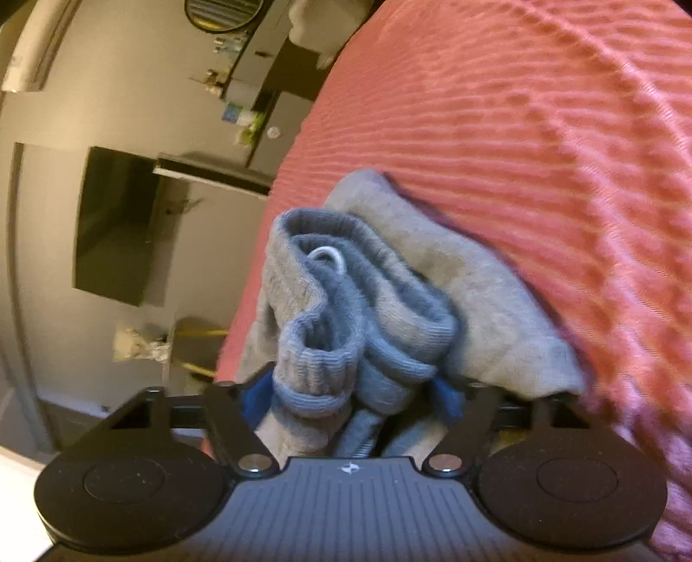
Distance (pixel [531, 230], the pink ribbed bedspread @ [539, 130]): 0.056 meters
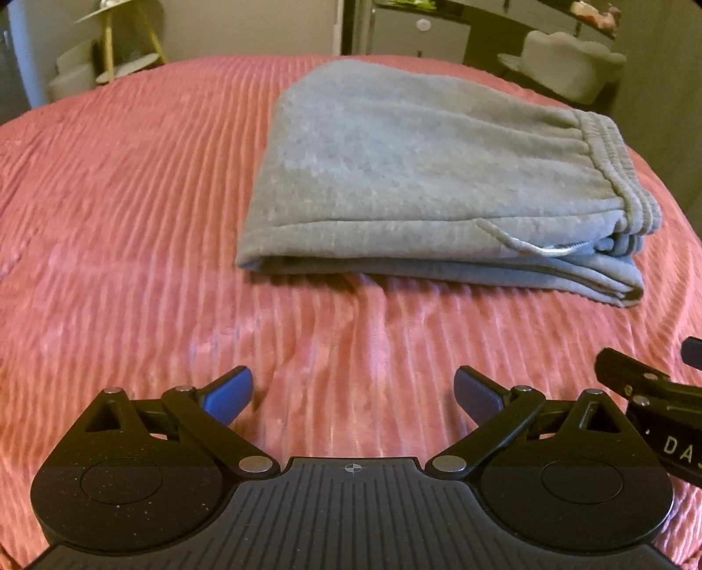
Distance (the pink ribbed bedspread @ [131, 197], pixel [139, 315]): 0.137 meters
